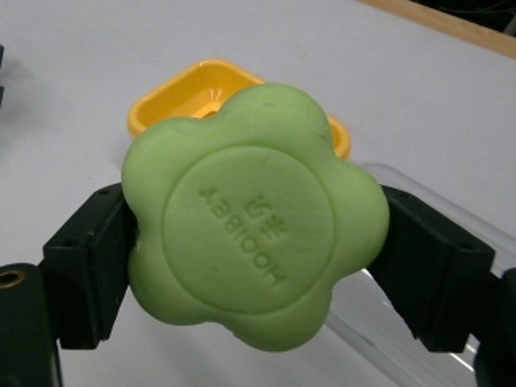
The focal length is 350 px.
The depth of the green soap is 0.073 metres.
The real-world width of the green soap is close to 0.055 metres.
